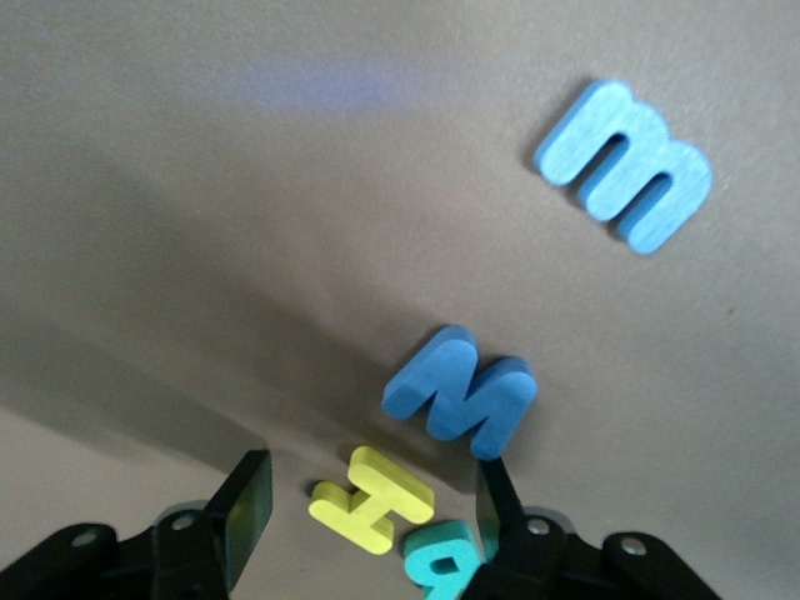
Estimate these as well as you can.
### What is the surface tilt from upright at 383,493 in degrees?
90 deg

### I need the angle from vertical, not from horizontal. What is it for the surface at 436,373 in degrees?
88 deg

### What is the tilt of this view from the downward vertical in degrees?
24 deg

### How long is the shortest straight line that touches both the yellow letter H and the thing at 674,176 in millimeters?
91 millimeters

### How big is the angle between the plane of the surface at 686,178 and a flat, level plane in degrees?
0 deg

